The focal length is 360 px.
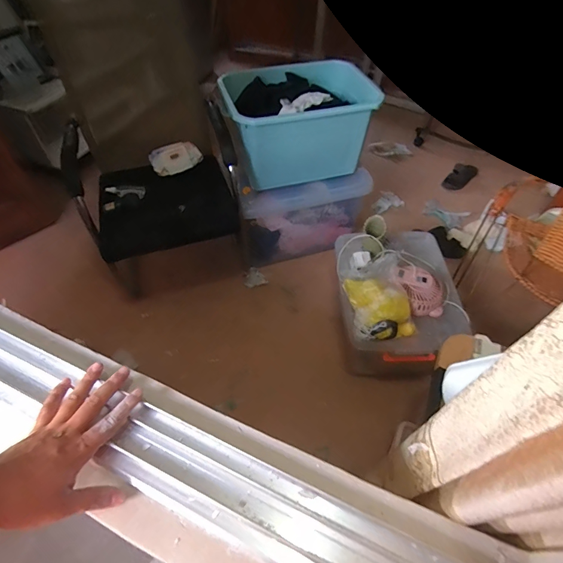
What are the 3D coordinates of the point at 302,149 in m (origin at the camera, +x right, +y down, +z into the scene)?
(0.080, -0.496, 1.367)

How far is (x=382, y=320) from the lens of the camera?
108.1cm

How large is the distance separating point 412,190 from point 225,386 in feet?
4.95

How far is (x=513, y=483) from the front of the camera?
262mm

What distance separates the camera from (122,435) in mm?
402

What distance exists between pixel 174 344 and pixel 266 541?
116.5 cm

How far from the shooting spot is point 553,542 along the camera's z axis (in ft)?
1.06

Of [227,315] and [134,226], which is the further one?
[227,315]

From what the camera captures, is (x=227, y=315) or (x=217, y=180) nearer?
(x=217, y=180)

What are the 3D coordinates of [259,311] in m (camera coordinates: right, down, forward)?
(-0.098, 0.131, 1.583)

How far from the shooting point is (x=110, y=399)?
0.41 meters

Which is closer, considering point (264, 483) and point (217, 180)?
point (264, 483)

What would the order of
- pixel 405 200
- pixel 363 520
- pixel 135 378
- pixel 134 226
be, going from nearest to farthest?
pixel 363 520, pixel 135 378, pixel 134 226, pixel 405 200

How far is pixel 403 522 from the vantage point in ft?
1.16

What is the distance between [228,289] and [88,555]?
3.281ft

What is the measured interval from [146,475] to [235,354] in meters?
1.05

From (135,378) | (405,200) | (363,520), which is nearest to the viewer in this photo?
(363,520)

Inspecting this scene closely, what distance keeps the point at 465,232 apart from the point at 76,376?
1808 mm

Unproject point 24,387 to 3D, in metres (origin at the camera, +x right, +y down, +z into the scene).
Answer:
(-0.315, 0.130, 0.446)

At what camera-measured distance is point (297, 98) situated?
4.478ft

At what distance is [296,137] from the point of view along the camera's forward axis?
131.8 centimetres

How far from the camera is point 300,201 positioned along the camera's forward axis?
59.95 inches

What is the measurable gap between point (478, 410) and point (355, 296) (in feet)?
2.81
